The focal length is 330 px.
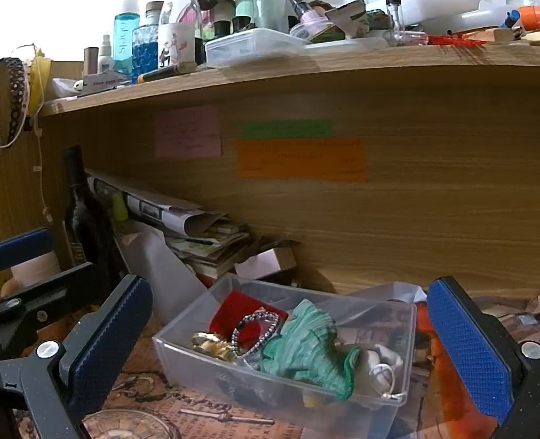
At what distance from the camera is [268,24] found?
1.078ft

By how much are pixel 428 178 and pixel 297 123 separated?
0.669ft

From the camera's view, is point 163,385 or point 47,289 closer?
point 47,289

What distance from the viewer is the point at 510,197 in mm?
363

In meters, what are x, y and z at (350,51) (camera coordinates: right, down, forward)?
(0.058, -0.120, 0.210)

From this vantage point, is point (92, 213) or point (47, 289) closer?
point (47, 289)

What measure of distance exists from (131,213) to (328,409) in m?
0.393

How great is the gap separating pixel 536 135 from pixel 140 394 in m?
0.597

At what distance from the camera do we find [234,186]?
54.6cm

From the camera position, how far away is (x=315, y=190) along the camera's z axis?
48.8 centimetres

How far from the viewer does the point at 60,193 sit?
473mm

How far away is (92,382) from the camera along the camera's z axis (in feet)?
0.217

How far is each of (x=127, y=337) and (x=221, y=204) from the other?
1.601 ft

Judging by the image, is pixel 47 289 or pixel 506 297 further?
pixel 506 297

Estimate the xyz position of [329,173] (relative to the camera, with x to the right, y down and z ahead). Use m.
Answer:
(0.086, -0.066, 0.470)

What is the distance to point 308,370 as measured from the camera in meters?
0.258

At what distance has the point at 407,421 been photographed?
0.271m

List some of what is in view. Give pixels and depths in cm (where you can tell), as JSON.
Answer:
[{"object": "clear plastic box", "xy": [185, 361]}, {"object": "red cloth", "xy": [236, 310], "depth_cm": 38.0}, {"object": "green striped cloth", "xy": [306, 342], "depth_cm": 26.6}, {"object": "beaded bracelet", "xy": [252, 331]}]
